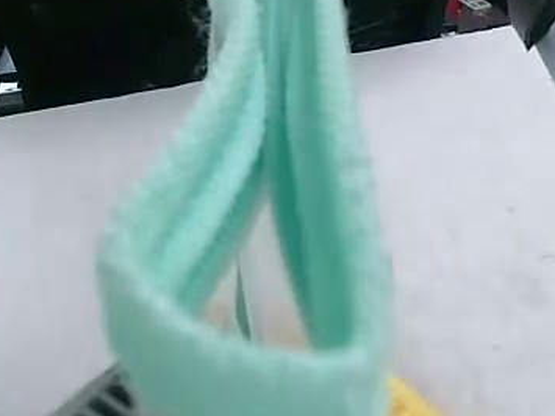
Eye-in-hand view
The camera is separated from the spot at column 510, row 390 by 12 inches.
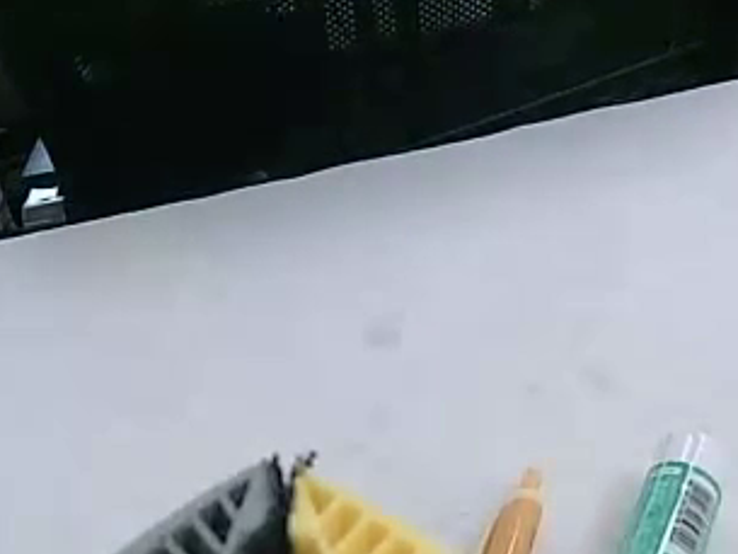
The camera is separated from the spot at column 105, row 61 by 22 inches.
